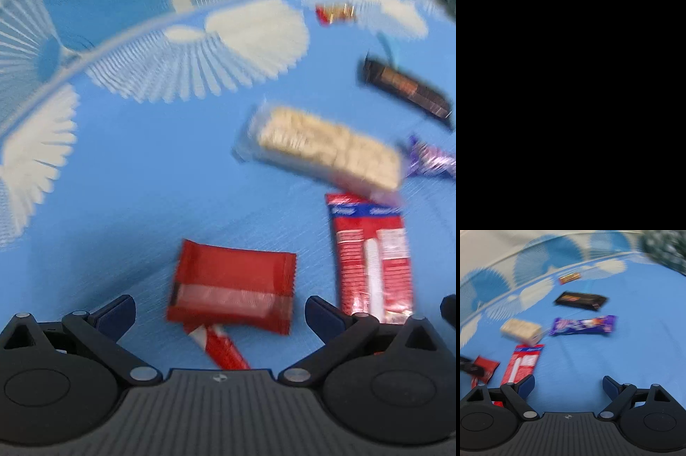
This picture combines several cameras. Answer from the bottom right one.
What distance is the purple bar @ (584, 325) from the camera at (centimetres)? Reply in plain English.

21.4 centimetres or so.

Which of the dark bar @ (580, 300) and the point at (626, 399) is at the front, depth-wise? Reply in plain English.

That would be the point at (626, 399).

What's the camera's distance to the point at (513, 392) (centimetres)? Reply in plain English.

7.7 centimetres or so.

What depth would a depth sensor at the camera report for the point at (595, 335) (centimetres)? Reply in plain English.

Estimated at 21.4 centimetres.

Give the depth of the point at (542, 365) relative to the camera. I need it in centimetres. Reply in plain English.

I'd estimate 20.1 centimetres.

